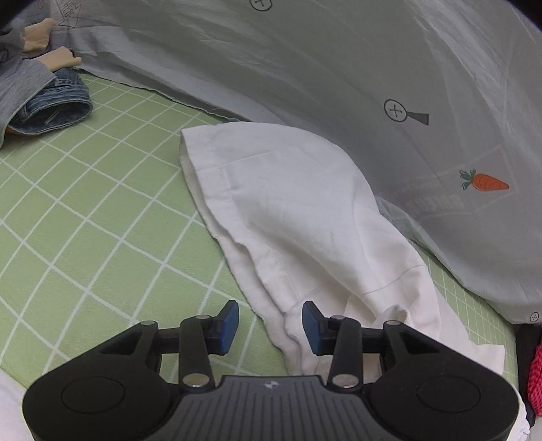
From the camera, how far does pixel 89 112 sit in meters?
0.204

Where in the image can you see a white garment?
(305, 217)

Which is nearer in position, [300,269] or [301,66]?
[300,269]

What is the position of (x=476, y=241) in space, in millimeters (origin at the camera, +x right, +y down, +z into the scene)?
(320, -7, 290)

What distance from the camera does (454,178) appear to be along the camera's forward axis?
241 millimetres

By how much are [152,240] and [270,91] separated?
0.217m

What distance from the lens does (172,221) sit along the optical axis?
0.632 feet

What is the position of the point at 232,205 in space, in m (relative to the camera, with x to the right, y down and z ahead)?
(-0.026, -0.031, 0.195)

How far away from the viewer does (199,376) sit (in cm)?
6.2

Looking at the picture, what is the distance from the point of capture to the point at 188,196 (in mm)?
212

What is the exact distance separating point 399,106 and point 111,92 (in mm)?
356

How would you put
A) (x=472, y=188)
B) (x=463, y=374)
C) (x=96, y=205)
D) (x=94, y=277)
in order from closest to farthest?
(x=463, y=374)
(x=94, y=277)
(x=96, y=205)
(x=472, y=188)

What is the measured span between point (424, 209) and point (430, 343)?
28.9cm

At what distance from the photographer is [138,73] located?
261mm

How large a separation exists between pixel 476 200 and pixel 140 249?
1.238 feet

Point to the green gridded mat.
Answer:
[85,221]

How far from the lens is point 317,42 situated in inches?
7.70

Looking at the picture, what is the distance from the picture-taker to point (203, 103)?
281 mm

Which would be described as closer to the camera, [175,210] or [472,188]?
[175,210]
